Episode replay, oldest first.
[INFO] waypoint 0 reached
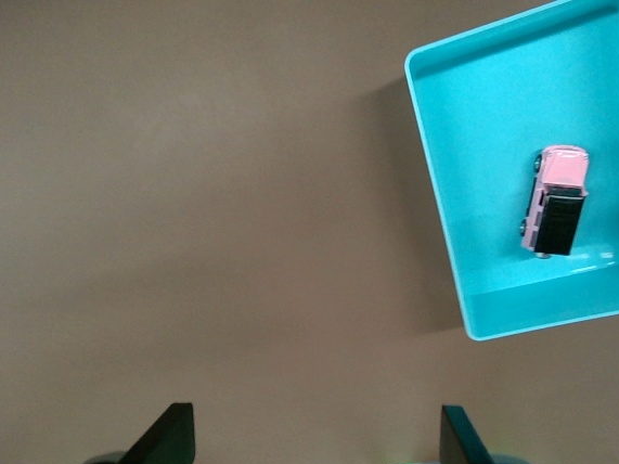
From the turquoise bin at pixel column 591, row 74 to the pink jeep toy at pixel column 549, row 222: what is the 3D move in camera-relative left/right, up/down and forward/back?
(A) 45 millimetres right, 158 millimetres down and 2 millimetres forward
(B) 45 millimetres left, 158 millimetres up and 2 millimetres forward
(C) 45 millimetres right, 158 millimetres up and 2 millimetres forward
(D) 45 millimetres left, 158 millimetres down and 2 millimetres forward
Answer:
D
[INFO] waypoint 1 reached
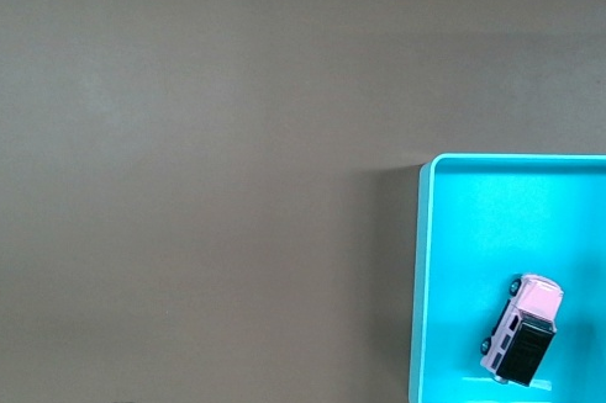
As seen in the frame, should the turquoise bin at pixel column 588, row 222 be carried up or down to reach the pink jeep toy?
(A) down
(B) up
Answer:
A
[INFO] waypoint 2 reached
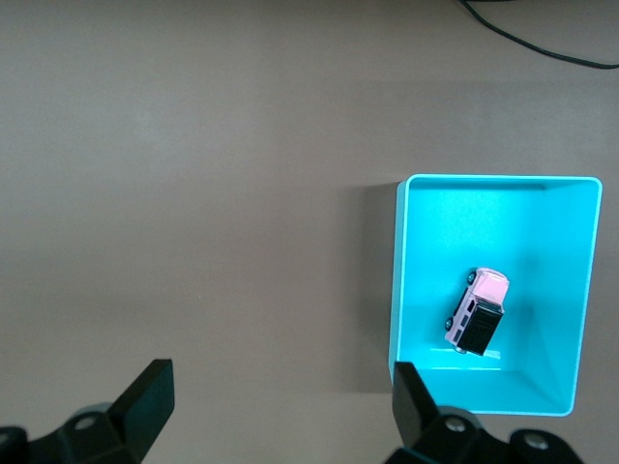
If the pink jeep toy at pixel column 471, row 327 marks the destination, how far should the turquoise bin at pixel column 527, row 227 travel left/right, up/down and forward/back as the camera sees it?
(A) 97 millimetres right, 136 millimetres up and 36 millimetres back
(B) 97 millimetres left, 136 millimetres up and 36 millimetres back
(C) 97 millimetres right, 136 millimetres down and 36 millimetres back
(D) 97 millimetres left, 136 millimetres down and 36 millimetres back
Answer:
D
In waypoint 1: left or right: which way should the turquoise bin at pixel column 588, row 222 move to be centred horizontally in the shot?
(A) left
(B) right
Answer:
A
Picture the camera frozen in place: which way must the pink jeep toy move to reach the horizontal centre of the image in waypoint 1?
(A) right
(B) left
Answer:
B
